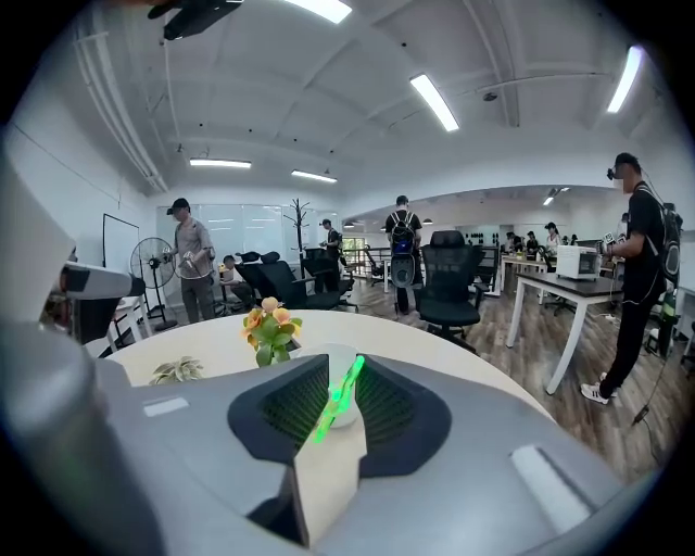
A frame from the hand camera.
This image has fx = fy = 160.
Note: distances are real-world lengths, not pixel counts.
How far is pixel (x=377, y=270) to pixel (x=400, y=243)?
Answer: 2.08m
I'm trying to tell which is farther from the camera, pixel (x=234, y=172) or pixel (x=374, y=243).
Answer: Pixel (x=374, y=243)
For this image, determine the depth of pixel (x=260, y=151).
Answer: 3.13m
